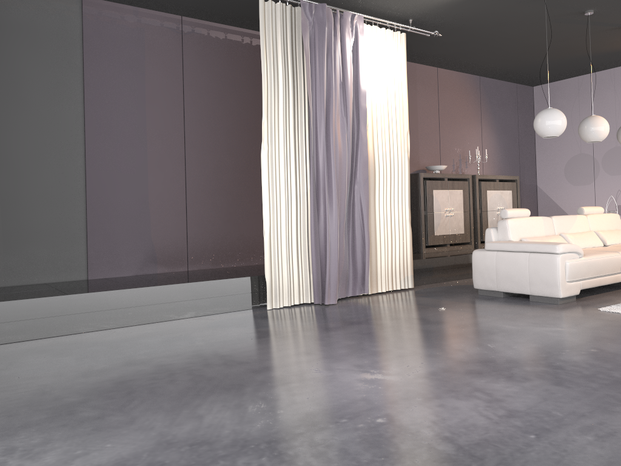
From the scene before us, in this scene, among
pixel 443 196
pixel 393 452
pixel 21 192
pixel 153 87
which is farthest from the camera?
pixel 443 196

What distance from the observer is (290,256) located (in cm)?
502

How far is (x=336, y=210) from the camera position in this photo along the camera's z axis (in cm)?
509

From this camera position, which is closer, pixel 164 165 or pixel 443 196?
pixel 164 165

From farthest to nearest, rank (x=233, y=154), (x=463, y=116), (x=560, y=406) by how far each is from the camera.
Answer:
(x=463, y=116) > (x=233, y=154) > (x=560, y=406)

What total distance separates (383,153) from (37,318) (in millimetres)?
3612

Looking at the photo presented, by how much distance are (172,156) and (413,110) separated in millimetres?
3699

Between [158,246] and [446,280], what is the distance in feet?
11.1

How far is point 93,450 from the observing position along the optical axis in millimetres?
1974

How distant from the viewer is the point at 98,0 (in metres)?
5.21

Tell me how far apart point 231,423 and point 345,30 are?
4107 mm

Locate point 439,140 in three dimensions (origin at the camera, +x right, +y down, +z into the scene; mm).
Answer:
(1916, -981, 7988)

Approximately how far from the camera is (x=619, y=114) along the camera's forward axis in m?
8.27

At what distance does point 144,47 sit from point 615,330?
15.9 feet

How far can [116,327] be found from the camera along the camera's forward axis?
4.24m

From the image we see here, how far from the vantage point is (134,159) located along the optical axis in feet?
17.6

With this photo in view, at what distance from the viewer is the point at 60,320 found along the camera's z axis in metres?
4.00

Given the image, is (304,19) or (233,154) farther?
(233,154)

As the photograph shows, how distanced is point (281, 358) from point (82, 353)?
1.31 meters

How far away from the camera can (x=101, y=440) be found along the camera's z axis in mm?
2065

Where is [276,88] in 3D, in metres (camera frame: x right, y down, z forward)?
(-0.32, -1.09, 4.98)

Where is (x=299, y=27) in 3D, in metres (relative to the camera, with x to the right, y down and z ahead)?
(-0.10, -1.72, 5.15)

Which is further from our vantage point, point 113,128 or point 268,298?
point 113,128
